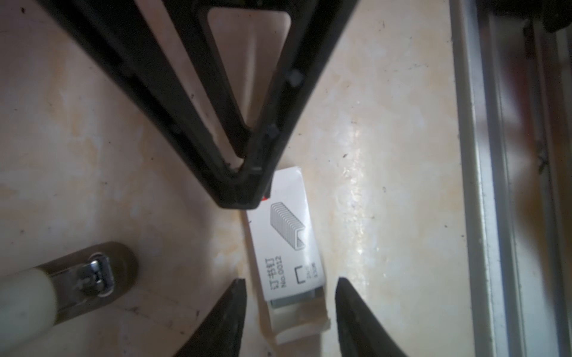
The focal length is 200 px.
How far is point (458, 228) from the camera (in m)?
0.12
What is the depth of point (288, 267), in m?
0.09
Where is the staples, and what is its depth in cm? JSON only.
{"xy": [294, 300], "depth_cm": 9.4}
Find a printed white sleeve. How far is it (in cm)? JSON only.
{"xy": [286, 235], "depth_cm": 9.4}
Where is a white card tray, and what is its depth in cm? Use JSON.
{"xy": [301, 324], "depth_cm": 9.3}
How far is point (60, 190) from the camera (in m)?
0.11
